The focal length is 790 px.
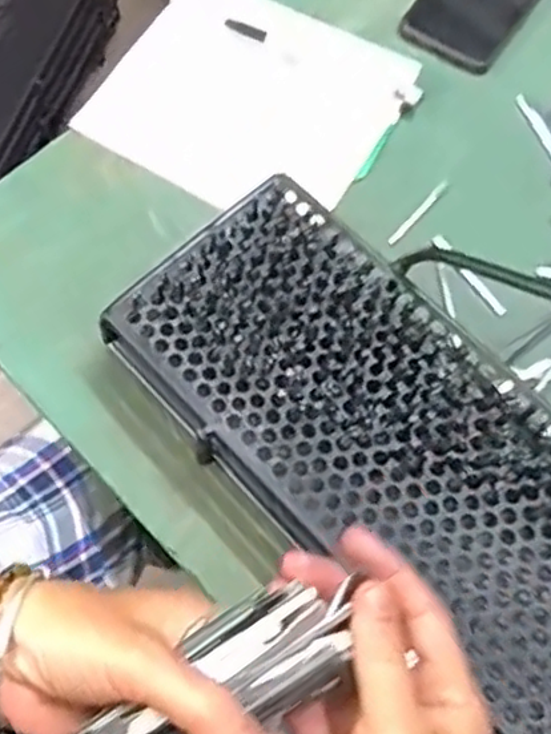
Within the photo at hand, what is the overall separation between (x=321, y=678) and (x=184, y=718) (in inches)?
2.28

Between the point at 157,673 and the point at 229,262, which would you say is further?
the point at 229,262

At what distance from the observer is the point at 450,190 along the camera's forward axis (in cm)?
56.5

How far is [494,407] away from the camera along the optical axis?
1.408ft

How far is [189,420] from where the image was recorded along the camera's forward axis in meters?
0.42

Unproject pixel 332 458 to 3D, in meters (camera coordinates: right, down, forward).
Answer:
(0.029, 0.047, 0.418)

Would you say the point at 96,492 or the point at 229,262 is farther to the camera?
the point at 96,492

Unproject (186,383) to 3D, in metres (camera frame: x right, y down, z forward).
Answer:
(-0.048, 0.009, 0.426)

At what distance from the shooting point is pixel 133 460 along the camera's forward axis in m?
0.47

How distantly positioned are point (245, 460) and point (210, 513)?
0.07 meters

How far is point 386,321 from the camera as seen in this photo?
1.459 feet

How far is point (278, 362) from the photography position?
434 millimetres

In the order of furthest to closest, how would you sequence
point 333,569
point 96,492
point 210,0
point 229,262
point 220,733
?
point 210,0
point 96,492
point 229,262
point 333,569
point 220,733

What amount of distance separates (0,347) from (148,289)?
127mm

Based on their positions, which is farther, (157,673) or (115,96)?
(115,96)

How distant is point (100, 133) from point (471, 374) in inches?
12.73

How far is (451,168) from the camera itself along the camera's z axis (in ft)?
1.87

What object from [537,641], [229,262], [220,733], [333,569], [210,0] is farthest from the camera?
[210,0]

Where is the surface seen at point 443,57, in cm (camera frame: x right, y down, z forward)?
(12.4, -23.1, 60.0)

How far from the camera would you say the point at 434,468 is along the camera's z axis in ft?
1.37

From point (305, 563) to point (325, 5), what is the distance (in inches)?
18.14

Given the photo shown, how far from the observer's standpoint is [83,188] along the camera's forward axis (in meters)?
0.55

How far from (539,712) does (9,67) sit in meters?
1.07
